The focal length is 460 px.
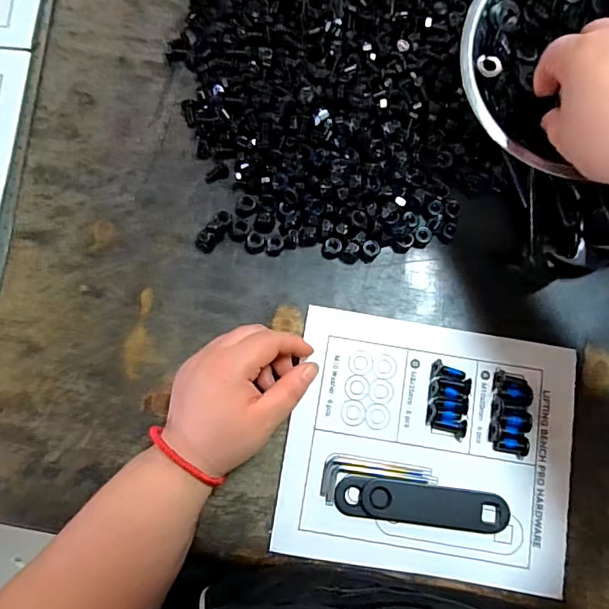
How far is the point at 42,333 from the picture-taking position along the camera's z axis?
391 millimetres

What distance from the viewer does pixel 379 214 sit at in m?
0.396

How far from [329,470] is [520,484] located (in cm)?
15.1

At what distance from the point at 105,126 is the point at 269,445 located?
322 mm

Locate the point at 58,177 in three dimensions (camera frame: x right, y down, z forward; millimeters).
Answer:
(-221, -113, 425)

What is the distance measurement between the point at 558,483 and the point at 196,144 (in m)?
0.417

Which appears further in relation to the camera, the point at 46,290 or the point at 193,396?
the point at 46,290

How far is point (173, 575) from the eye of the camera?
0.312 meters

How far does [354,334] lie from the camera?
1.266 ft

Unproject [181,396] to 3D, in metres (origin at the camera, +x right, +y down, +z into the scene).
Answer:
(-0.089, 0.067, 0.331)

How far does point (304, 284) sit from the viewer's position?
40.1 centimetres

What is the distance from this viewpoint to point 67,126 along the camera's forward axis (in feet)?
1.421

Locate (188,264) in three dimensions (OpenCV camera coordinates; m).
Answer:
(-0.100, -0.033, 0.402)

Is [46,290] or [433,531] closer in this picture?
[433,531]

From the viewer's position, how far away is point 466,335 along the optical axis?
1.275 feet

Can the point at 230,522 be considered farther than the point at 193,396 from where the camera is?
Yes

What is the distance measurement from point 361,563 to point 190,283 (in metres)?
0.264

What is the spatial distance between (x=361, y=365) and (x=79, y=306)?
0.799ft

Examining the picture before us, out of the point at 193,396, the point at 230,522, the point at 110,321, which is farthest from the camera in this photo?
the point at 110,321

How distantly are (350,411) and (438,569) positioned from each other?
13.6 centimetres

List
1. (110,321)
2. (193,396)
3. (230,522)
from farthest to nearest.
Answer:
1. (110,321)
2. (230,522)
3. (193,396)

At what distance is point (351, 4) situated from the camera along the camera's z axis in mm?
449

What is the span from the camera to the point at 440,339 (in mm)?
388
